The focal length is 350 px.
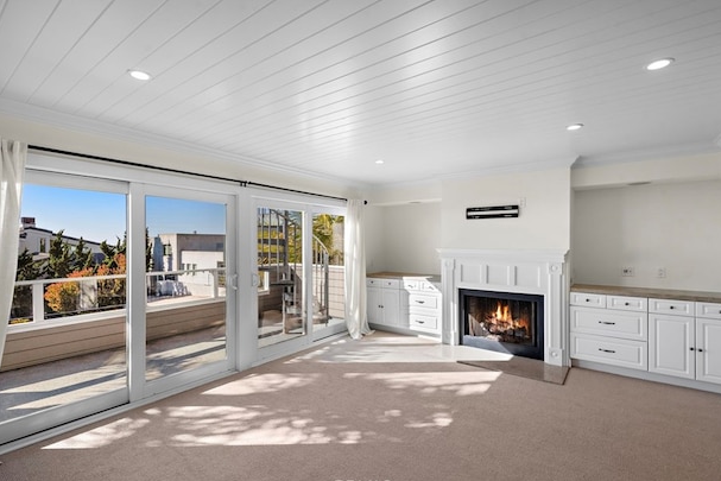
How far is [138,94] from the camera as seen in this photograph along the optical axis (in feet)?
7.43

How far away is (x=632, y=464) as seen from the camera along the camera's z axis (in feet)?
7.40

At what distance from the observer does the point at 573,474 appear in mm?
2161

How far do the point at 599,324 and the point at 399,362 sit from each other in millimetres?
2272

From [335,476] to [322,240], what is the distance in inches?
142

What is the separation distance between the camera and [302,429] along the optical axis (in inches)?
105

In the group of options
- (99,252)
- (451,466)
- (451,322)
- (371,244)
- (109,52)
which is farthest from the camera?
(371,244)

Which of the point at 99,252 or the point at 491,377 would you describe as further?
the point at 491,377

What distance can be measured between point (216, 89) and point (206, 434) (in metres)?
2.46

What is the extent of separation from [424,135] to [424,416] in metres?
2.44

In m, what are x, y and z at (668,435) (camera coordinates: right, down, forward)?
(2.29, 1.45, 2.61)

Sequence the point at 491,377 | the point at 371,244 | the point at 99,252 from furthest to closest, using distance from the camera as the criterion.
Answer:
1. the point at 371,244
2. the point at 491,377
3. the point at 99,252

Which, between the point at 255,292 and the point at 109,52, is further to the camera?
the point at 255,292

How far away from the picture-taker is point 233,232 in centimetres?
387

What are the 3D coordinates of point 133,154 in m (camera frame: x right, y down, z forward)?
(-1.99, -0.75, 3.03)

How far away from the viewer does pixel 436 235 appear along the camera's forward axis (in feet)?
19.4

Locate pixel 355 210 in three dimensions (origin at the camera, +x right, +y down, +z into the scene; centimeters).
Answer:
(-8, -46, 540)

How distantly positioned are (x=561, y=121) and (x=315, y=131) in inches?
79.7

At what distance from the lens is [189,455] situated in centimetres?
233

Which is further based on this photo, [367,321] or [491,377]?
[367,321]

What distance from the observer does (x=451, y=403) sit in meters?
3.13

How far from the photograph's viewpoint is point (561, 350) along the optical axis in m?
4.09

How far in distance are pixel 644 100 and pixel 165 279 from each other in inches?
164
